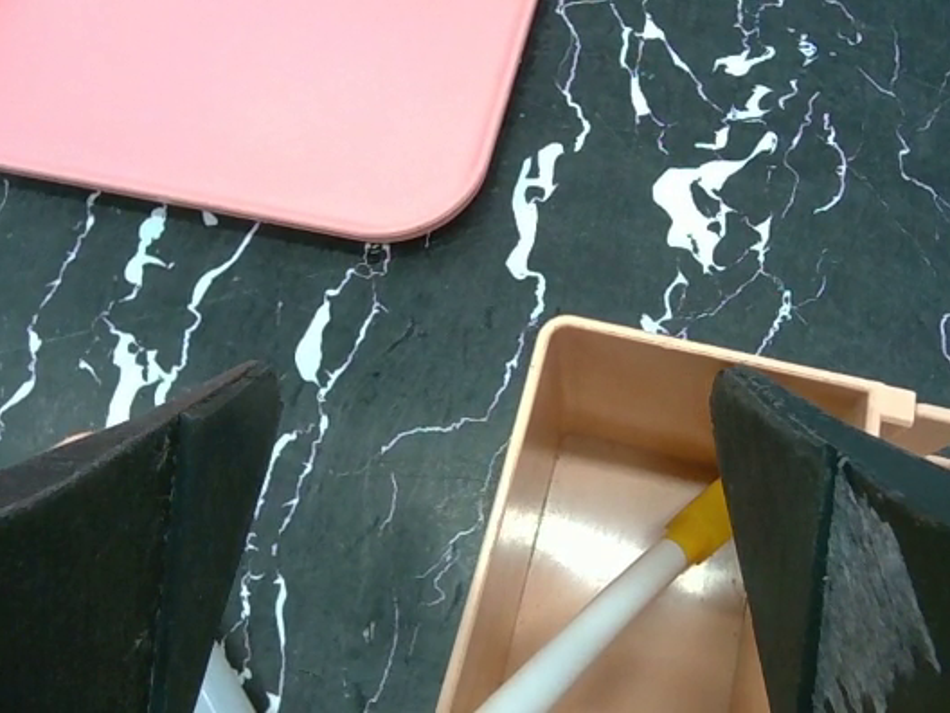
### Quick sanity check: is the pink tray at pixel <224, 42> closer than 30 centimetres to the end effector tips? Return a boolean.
true

